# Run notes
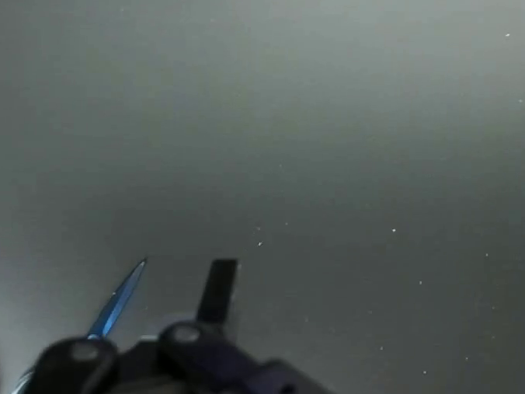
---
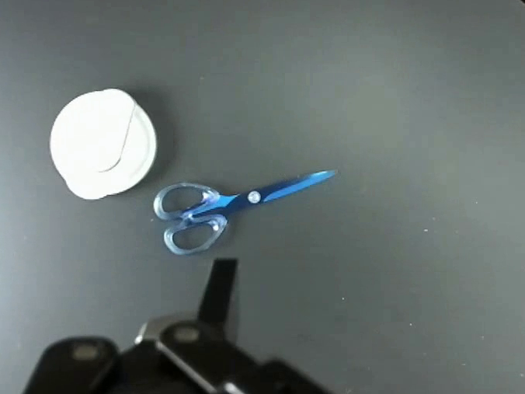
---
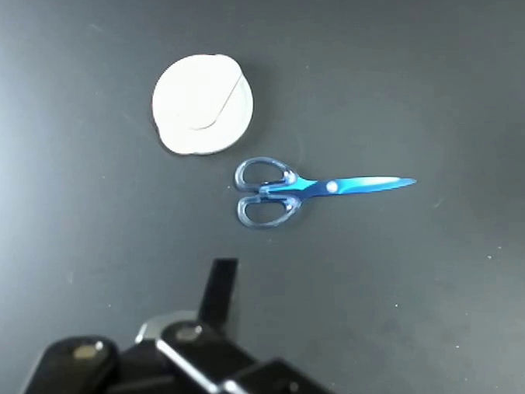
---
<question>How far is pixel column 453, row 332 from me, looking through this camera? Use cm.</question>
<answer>It's roughly 49.6 cm from the lens.</answer>
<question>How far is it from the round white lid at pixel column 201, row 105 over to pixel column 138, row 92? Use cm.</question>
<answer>Roughly 6.2 cm.</answer>
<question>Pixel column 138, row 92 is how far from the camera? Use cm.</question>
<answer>Its depth is about 52.0 cm.</answer>
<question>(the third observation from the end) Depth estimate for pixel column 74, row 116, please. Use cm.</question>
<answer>Maybe 42.7 cm.</answer>
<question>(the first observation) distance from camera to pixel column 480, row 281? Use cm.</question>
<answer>That's 53.6 cm.</answer>
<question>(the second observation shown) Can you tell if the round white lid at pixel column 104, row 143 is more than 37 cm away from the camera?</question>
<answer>Yes.</answer>
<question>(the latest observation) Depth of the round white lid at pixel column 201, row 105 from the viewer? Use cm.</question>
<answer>50.3 cm or so.</answer>
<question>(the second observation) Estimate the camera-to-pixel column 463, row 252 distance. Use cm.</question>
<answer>Pixel column 463, row 252 sits about 50.3 cm away.</answer>
